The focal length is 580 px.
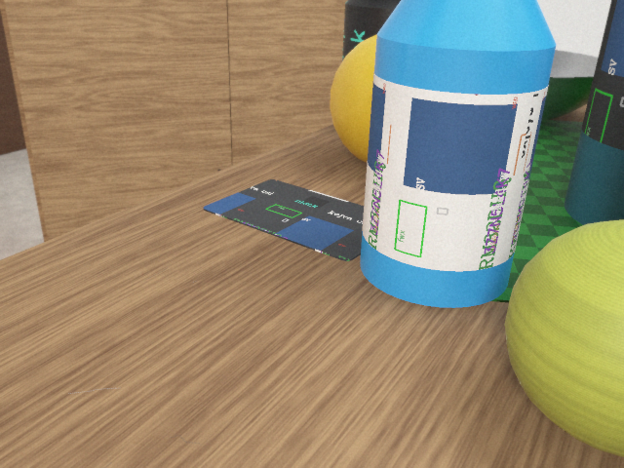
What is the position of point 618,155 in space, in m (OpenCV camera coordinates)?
(0.134, -0.034, 0.255)

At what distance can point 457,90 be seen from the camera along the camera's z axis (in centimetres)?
17.6

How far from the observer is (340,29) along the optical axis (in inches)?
50.60

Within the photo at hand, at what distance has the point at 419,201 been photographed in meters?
0.195

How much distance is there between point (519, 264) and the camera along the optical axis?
240mm

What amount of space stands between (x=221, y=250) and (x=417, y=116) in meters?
0.104

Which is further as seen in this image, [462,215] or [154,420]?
[462,215]

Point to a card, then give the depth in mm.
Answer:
(297, 216), 278 mm

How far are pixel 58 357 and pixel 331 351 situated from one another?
8.4cm

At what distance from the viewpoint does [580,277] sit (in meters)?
0.134

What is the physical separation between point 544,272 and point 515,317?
14 millimetres

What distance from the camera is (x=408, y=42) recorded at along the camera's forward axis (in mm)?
179

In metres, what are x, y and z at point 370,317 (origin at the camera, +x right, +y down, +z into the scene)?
(0.021, 0.029, 0.204)

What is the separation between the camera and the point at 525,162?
19.4 centimetres

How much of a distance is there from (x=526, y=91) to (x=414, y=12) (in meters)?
0.042

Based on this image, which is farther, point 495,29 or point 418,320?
point 418,320

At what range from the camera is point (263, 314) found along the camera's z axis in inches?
8.01

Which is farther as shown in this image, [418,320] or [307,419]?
[418,320]
